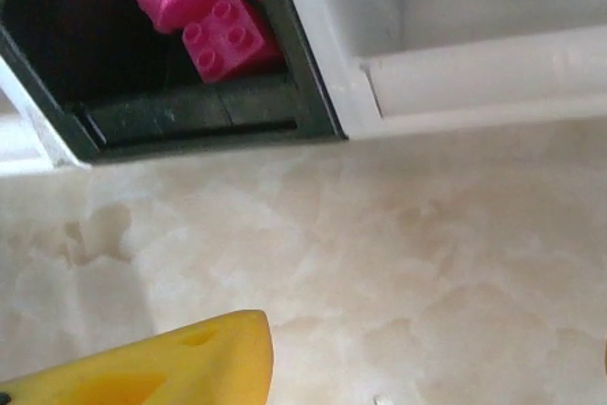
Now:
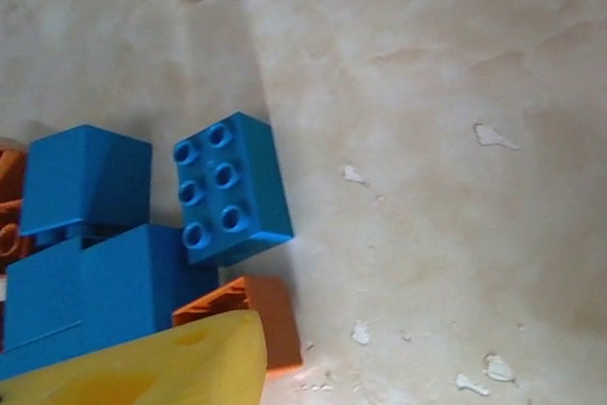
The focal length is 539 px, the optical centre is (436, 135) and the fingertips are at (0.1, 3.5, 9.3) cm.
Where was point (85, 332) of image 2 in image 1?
out of view
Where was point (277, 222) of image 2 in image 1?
out of view
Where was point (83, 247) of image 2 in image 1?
out of view
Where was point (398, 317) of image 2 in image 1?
out of view
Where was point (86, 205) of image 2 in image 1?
out of view
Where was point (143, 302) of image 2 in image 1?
out of view
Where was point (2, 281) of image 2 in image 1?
out of view
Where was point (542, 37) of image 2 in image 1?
[424, 303]
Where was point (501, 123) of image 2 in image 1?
[398, 395]
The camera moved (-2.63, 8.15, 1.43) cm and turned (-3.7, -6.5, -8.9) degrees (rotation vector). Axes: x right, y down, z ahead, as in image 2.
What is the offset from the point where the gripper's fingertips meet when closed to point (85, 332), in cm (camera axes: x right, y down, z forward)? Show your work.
Match in image 1: out of view, so can't triangulate
Depth by eye ≈ 17.9 cm
Right of the camera ≈ -11.9 cm
Down from the camera ≈ 6.6 cm
Offset = (right, down, depth) − fingertips = (-11.9, 6.6, 17.9) − (0.1, 3.5, 9.3) = (-12.0, 3.1, 8.6) cm
Is that point where the fingertips would close? no
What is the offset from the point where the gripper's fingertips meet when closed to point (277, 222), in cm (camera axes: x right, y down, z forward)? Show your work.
Match in image 1: out of view, so can't triangulate
Depth by eye ≈ 18.8 cm
Right of the camera = (x − centre x) × depth / focal length = (277 − 436) × 18.8 / 539 = -5.5 cm
Down from the camera = (y − centre y) × depth / focal length = (222 − 135) × 18.8 / 539 = 3.0 cm
Offset = (right, down, depth) − fingertips = (-5.5, 3.0, 18.8) − (0.1, 3.5, 9.3) = (-5.6, -0.5, 9.5) cm
Is that point where the fingertips would close? no
